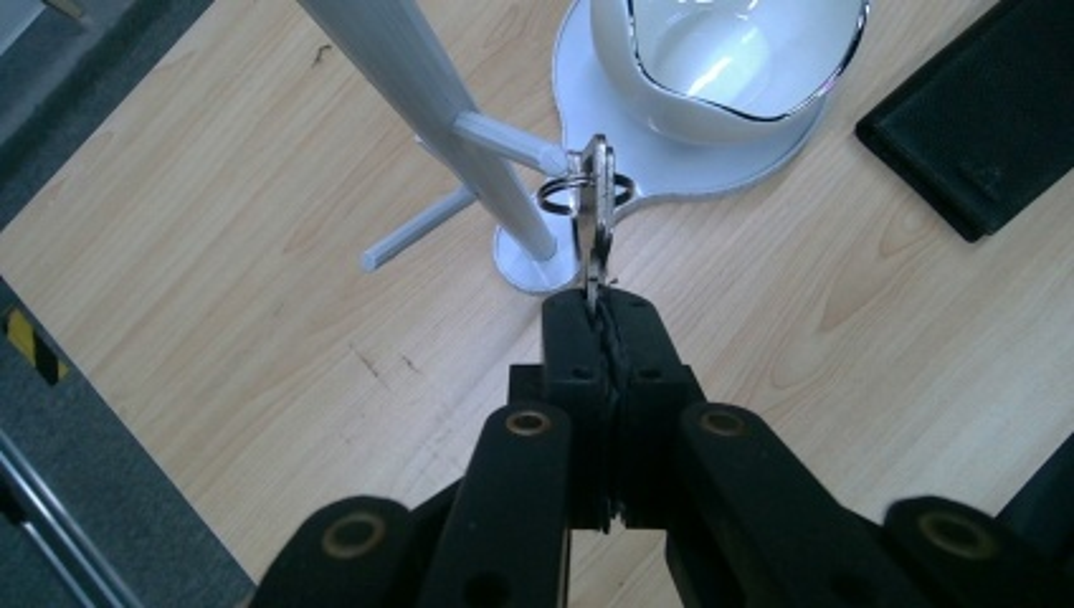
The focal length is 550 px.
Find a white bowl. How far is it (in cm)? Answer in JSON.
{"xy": [718, 67], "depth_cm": 32.8}
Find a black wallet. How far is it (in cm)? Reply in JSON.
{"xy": [971, 127], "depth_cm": 30.3}
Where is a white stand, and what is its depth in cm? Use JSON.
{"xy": [378, 31], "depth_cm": 11.7}
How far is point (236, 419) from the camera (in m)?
0.36
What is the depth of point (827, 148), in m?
0.33
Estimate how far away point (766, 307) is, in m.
0.32
